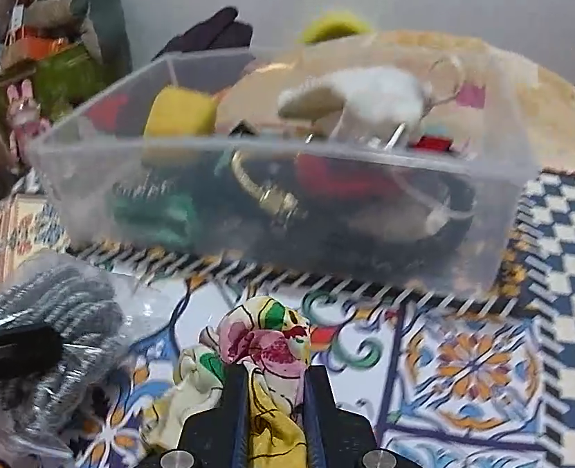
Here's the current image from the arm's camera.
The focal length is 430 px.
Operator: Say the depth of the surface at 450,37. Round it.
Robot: In this image, the depth of the surface at 450,37 is roughly 30 inches.
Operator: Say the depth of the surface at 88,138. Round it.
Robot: In this image, the depth of the surface at 88,138 is roughly 10 inches.
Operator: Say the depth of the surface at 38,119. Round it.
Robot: In this image, the depth of the surface at 38,119 is roughly 39 inches.
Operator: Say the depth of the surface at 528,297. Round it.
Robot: In this image, the depth of the surface at 528,297 is roughly 7 inches.
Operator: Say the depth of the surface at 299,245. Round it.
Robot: In this image, the depth of the surface at 299,245 is roughly 8 inches.
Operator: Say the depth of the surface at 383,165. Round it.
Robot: In this image, the depth of the surface at 383,165 is roughly 6 inches.
